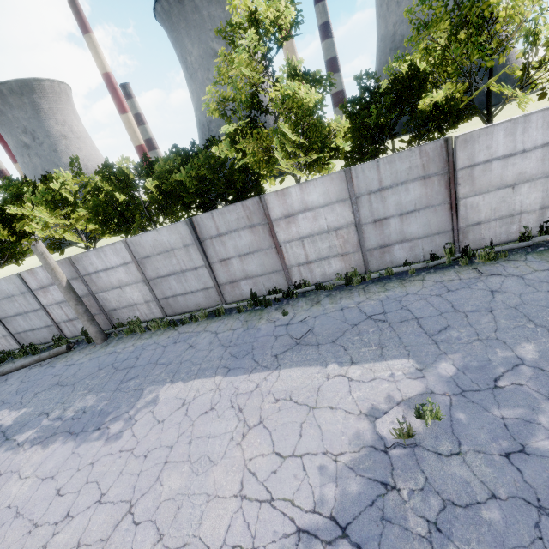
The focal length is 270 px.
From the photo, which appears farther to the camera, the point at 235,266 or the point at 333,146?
the point at 333,146

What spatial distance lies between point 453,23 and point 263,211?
12.7 meters

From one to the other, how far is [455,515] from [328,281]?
22.3 feet

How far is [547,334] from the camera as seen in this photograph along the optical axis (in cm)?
545

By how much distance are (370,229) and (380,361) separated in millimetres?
4768

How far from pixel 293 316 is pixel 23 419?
29.7 ft

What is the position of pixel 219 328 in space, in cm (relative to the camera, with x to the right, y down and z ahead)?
(-197, 194, 979)

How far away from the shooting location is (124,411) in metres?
7.39

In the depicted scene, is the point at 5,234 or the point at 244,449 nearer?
the point at 244,449

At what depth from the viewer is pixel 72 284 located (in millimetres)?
12117

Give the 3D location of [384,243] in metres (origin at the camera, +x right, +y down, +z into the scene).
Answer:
(3.79, -1.08, 9.45)

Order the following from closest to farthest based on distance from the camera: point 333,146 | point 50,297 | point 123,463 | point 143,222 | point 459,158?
point 123,463
point 459,158
point 333,146
point 50,297
point 143,222

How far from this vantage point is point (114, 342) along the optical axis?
37.8 feet

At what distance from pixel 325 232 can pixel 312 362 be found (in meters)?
4.68

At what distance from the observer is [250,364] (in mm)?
7477

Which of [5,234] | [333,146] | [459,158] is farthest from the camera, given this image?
[5,234]

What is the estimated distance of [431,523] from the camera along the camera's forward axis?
3.54 metres

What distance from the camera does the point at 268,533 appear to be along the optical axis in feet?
13.0

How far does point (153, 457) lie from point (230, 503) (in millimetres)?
2215

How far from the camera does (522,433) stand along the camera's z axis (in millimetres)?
4102

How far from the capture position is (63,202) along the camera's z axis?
53.8 feet

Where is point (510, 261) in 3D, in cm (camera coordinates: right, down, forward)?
(688, -39, 800)

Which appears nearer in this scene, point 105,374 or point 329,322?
point 329,322
